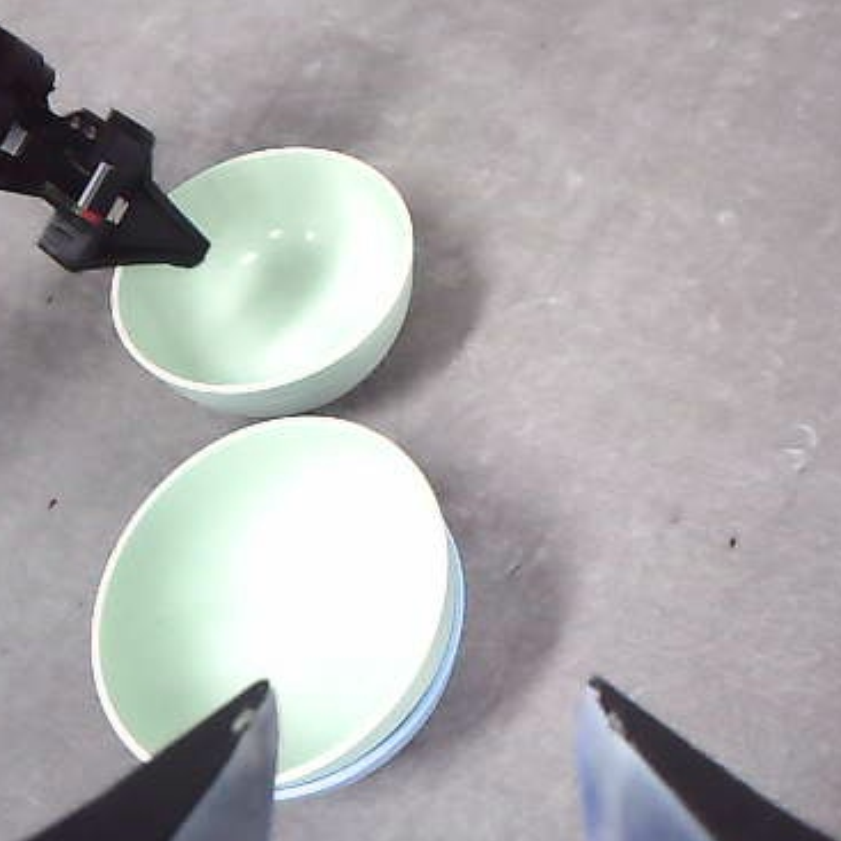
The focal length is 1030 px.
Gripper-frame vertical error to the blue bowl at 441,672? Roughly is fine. 4 inches down
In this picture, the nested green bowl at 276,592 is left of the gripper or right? left
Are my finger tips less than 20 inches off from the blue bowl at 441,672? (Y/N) Y
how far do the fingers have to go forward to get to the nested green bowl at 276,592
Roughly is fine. 10 inches
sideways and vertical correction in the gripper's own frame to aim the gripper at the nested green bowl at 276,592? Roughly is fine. 2 inches to the left and 4 inches down
